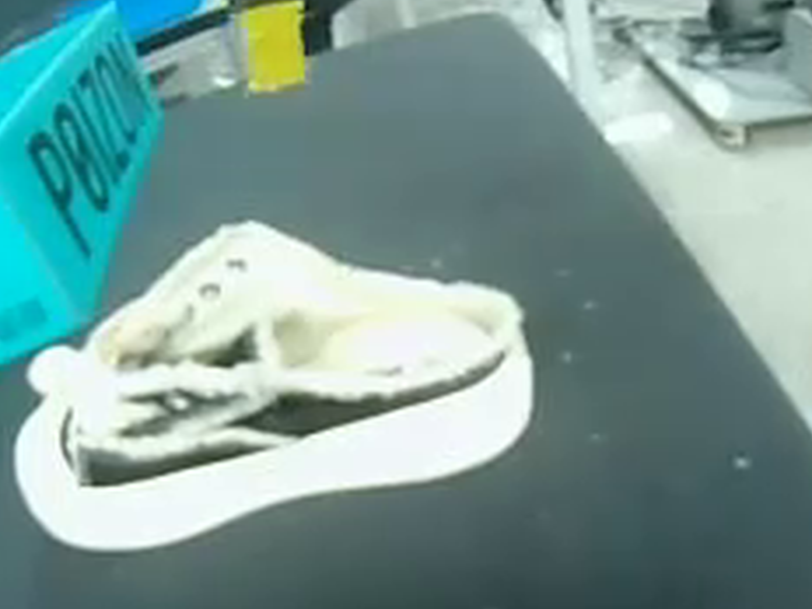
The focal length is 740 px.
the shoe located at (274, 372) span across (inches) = 5
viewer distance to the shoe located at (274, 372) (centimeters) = 26
